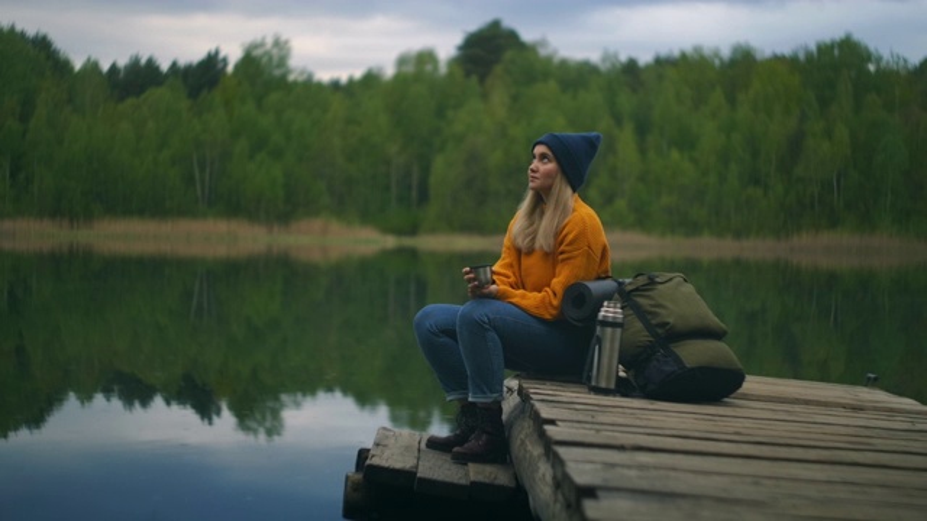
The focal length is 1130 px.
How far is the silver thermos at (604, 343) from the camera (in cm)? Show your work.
Edge pixels: (616, 294), (600, 392)
Physical size across the view ≈ 39.5 cm
Apparent size = √((616 − 600)² + (392 − 294)²) = 99 px
Depth = focal length × physical size ÷ apparent size = 1130 × 39.5 ÷ 99 = 450.9 cm
